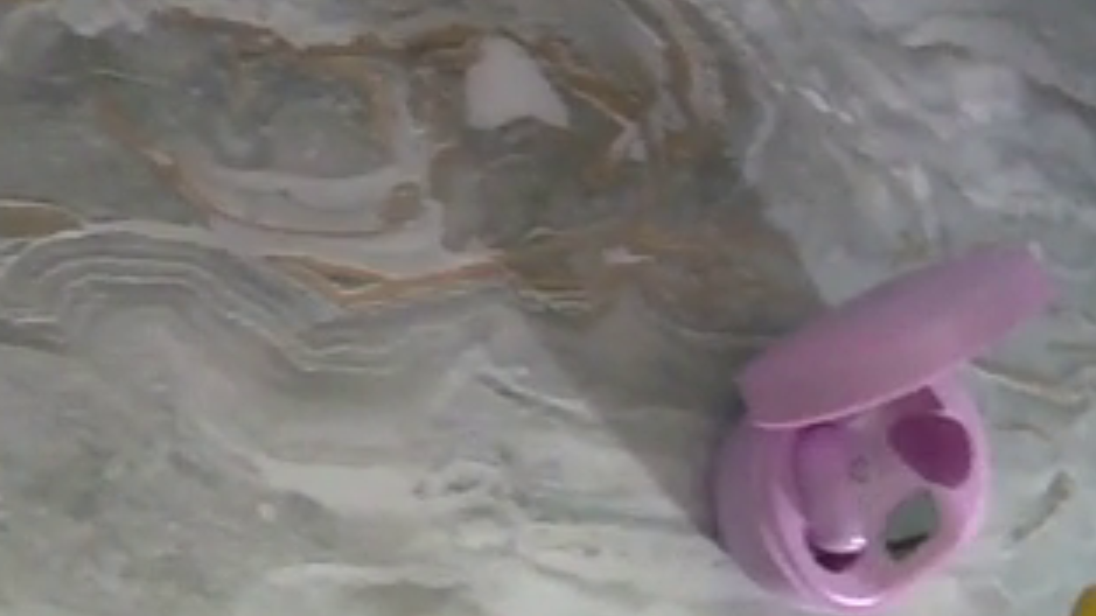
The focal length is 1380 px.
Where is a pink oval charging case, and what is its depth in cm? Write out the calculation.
Position in the image: (852, 474)
Edges: (809, 608), (916, 271)
Span in the image = sqrt((916 - 809)^2 + (608 - 271)^2) = 354 px
Actual span: about 6.0 cm
Depth = focal length * actual span / span in the image = 1380 * 6.0 / 354 = 23.4 cm
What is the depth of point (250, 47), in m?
0.230
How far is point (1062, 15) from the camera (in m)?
0.336
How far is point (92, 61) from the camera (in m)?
0.216
